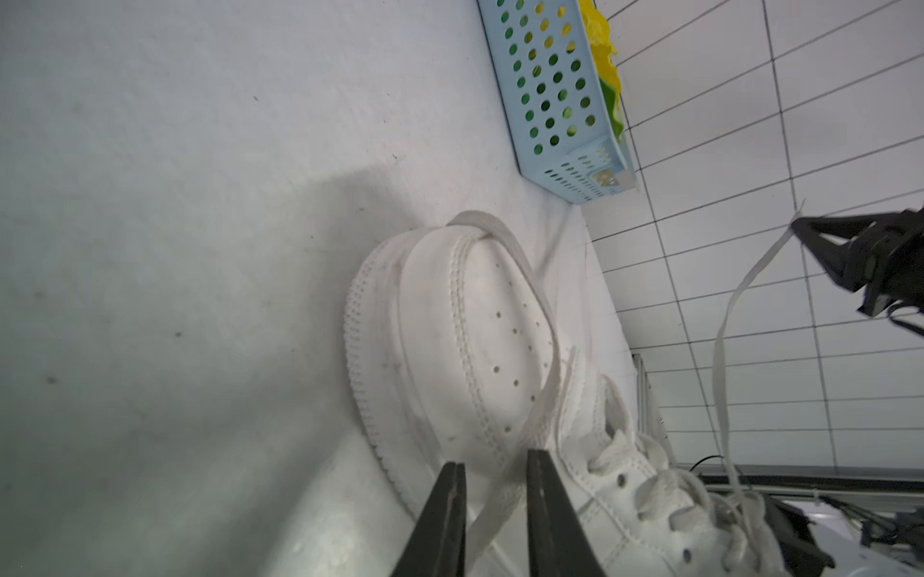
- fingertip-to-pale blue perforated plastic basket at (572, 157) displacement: Right: 7.9 centimetres / up: 5.9 centimetres / forward: 22.5 centimetres.
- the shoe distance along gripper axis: 0.6 centimetres.
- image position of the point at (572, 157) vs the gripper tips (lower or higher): Higher.
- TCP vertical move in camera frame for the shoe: Up.
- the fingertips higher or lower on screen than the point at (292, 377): Lower.
